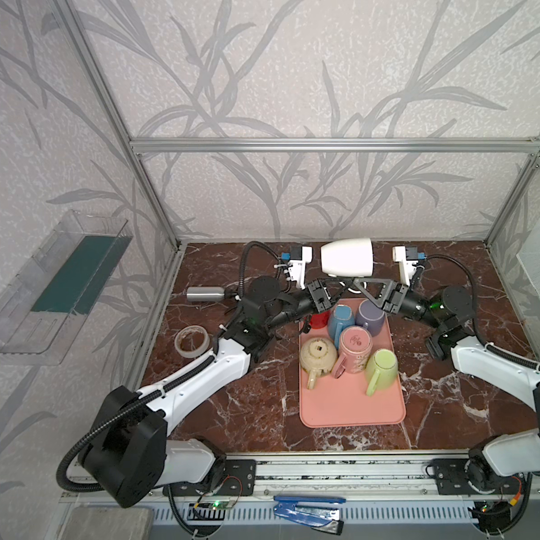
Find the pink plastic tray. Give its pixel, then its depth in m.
(383, 340), 0.982 m
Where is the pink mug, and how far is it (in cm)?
(355, 339), 85.6 cm
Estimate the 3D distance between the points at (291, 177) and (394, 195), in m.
0.357
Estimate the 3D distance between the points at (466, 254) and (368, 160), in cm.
50.7
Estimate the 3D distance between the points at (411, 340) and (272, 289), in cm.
56.1
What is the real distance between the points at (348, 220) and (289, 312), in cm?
65.4
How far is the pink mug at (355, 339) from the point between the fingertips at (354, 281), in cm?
21.8
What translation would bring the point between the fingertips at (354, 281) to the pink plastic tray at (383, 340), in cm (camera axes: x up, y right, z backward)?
-18.6, 11.7, -27.6
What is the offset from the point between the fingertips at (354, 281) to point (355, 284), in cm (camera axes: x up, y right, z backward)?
-0.6, 0.1, 0.9
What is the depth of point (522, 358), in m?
0.535
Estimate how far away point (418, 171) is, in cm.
106.8
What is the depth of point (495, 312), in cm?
104.7
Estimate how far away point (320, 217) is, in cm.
120.5
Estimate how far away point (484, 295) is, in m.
1.086
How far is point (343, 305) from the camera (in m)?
0.927
